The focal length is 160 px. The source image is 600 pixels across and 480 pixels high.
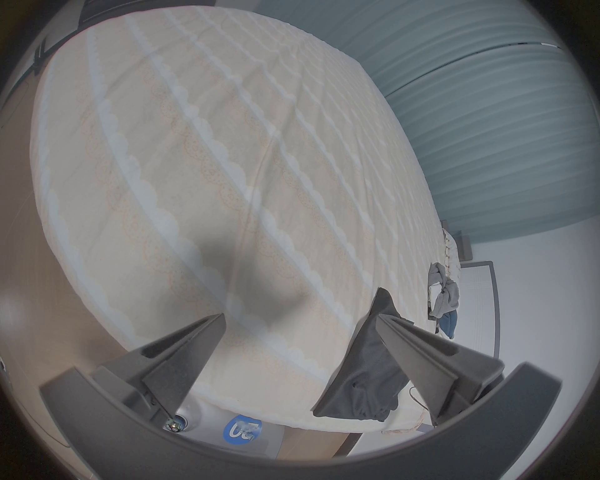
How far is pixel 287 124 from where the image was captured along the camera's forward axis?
0.19 metres

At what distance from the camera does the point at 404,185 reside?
1.567ft

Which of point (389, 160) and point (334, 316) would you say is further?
point (389, 160)

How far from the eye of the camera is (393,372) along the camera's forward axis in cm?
22.6

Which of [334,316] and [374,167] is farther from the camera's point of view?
[374,167]

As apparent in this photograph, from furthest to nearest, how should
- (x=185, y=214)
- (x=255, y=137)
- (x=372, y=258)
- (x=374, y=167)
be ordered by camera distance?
(x=374, y=167), (x=372, y=258), (x=255, y=137), (x=185, y=214)

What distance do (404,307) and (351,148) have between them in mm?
385

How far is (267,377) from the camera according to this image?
0.408 feet

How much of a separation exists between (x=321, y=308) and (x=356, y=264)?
9.2 cm

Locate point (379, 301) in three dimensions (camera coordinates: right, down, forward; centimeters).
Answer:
(13.2, 10.0, 24.0)

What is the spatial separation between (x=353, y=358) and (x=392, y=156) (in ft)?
1.90

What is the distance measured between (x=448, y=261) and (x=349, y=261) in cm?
128.8

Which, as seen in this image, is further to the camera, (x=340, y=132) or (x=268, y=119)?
(x=340, y=132)

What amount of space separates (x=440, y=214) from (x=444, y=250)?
56.5 cm

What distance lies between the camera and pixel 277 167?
17.0 centimetres

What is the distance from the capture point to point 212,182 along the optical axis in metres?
0.12

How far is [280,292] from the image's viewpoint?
149 mm

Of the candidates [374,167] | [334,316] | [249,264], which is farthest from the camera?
[374,167]

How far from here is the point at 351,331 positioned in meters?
0.20

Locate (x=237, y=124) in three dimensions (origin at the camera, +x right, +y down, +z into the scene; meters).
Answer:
(-0.066, -0.125, 0.145)

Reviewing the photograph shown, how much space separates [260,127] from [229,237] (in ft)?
0.44

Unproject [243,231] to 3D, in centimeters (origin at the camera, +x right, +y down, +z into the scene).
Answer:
(-4.9, -0.8, 13.7)

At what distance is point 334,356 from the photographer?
17.8 centimetres
